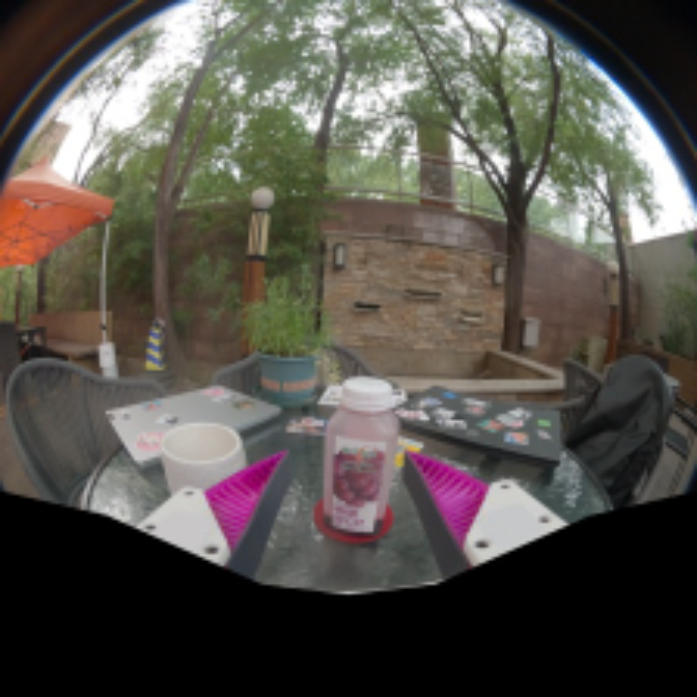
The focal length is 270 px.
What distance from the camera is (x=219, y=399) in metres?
0.538

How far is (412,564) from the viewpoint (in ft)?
0.623

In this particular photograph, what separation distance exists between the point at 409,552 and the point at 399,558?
1.3 centimetres

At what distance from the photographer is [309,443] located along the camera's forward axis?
436mm

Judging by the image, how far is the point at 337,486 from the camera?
228 mm

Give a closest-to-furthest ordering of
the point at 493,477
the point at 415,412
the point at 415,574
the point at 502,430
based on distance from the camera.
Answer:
the point at 415,574, the point at 493,477, the point at 502,430, the point at 415,412

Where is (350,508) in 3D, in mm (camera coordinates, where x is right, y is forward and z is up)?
(0, 229, -156)

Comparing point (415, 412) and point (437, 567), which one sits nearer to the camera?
point (437, 567)

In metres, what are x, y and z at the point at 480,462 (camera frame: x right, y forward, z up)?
(0.212, 0.377, -0.187)

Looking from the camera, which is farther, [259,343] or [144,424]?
[259,343]

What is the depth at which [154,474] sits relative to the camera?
26.6cm

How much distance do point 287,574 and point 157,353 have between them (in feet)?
10.687

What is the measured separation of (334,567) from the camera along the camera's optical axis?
0.613ft

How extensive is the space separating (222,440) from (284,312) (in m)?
0.364

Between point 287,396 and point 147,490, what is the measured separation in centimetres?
37.8

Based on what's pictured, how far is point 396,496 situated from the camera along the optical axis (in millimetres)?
305

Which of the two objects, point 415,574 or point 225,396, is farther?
point 225,396

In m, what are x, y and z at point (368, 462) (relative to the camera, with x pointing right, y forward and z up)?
(0.016, 0.219, -0.099)

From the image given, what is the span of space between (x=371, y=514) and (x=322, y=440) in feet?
0.758

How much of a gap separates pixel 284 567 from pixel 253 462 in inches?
7.78

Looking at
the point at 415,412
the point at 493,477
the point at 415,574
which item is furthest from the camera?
the point at 415,412

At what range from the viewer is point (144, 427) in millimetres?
345

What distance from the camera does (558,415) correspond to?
470 millimetres
